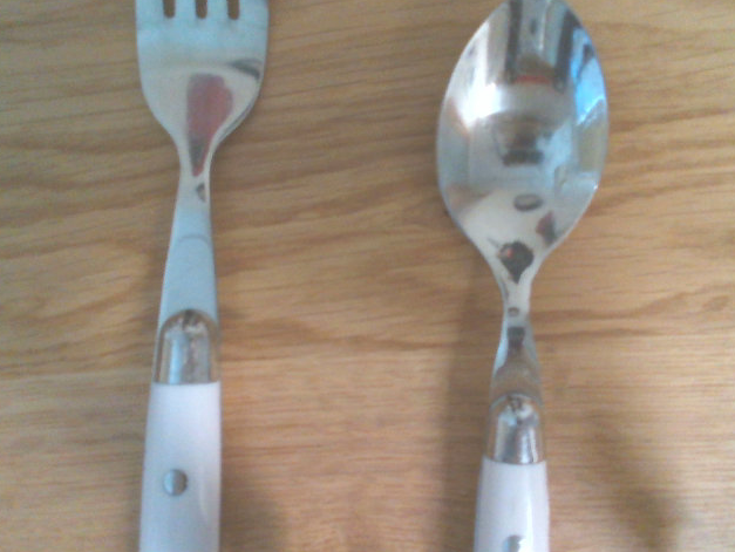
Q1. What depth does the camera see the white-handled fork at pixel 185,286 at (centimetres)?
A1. 14.1 centimetres

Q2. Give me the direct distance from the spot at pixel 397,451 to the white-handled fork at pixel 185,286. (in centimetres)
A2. 5.6 centimetres

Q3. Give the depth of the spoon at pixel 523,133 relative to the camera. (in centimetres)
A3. 13.5 centimetres

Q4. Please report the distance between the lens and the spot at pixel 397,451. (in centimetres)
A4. 15.1 centimetres

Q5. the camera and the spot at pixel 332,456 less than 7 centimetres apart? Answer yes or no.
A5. no

